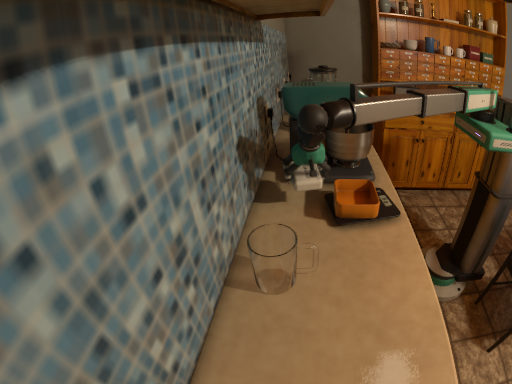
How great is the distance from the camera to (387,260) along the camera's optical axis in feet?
1.954

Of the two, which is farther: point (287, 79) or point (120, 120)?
point (287, 79)

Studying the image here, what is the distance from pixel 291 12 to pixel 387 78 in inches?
63.56

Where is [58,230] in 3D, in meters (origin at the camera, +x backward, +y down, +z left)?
(-0.178, 0.033, 0.169)

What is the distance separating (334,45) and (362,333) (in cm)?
250.5

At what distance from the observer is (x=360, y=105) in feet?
1.952

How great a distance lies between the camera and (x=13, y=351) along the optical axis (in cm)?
11.0

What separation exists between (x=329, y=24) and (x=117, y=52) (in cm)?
250.5

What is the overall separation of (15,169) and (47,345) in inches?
5.80

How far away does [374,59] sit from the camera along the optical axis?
2093 mm

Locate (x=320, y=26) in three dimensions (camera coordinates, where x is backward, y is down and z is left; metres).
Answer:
(-2.119, -1.589, -0.619)

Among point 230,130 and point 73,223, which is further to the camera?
point 230,130

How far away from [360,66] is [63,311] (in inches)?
108.37

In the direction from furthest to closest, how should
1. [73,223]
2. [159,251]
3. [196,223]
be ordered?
[196,223] > [159,251] > [73,223]

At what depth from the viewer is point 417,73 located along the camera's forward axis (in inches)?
75.58

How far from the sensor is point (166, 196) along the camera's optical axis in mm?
362

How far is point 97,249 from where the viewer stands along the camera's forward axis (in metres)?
0.225

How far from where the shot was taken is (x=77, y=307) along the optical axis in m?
0.189

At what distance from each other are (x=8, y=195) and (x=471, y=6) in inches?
131.97

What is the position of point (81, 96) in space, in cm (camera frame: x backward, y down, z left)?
(-19.7, -9.0, 16.4)

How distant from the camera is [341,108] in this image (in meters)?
0.583

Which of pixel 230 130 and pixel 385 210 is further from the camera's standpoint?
pixel 385 210

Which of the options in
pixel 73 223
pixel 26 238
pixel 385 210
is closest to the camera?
pixel 26 238
